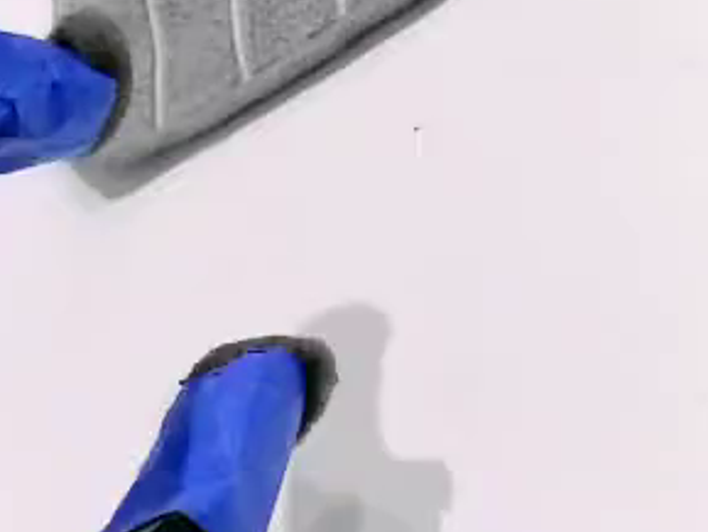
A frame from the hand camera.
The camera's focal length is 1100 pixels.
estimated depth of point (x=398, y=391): 0.16 m
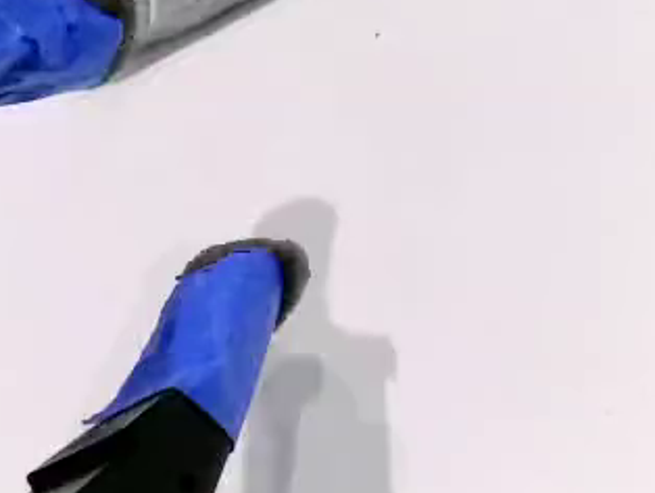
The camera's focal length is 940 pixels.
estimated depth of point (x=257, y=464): 0.17 m
